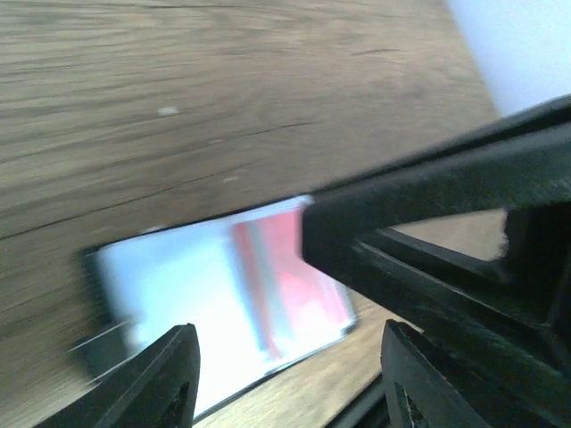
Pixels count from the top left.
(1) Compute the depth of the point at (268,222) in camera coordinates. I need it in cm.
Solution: 23.2
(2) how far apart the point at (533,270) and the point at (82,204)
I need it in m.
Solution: 0.197
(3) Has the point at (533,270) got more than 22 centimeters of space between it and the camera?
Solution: no
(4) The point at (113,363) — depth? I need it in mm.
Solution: 160
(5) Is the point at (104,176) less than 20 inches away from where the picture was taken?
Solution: yes
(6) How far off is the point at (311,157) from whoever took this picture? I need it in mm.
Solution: 274
